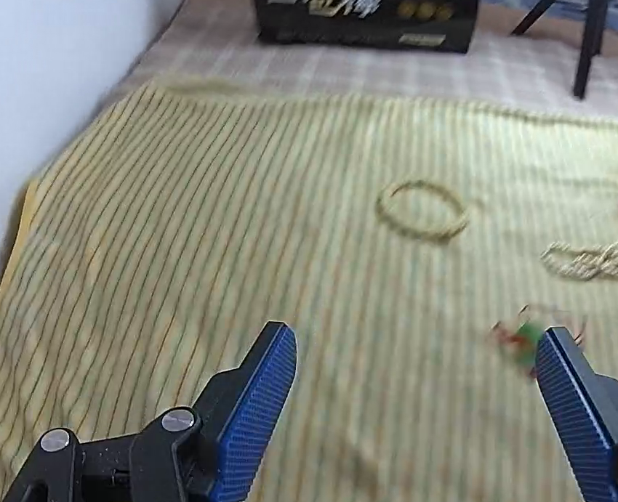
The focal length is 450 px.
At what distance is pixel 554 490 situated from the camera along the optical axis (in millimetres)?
187

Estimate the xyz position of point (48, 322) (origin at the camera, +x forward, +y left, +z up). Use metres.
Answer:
(0.257, 0.174, -0.048)

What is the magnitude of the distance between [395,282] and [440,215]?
0.064 metres

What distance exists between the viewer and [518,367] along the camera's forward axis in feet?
0.752

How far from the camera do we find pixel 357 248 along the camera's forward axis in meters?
0.283

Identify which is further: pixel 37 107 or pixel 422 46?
pixel 422 46

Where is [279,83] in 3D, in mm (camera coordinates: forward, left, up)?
(394, 32, 152)

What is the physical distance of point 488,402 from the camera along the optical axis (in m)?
0.220

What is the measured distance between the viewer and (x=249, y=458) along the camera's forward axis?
0.082 m

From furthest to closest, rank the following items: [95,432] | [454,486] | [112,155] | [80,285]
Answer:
[112,155], [80,285], [95,432], [454,486]

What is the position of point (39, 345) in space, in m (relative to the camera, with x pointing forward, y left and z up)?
(0.247, 0.177, -0.062)

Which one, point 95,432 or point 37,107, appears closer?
point 95,432

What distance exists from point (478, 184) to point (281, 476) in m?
0.241

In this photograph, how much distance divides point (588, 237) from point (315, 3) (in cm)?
33.7

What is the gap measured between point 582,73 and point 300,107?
30.5cm

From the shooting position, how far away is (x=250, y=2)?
50.2cm

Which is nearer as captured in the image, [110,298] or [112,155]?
[110,298]

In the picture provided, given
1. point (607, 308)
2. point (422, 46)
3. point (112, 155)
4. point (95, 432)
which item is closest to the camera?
point (95, 432)

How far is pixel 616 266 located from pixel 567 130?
0.154 m

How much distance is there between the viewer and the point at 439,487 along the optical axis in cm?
19.8

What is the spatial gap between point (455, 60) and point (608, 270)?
27.7 centimetres

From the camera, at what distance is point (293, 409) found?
0.742 ft

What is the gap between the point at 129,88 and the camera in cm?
39.1
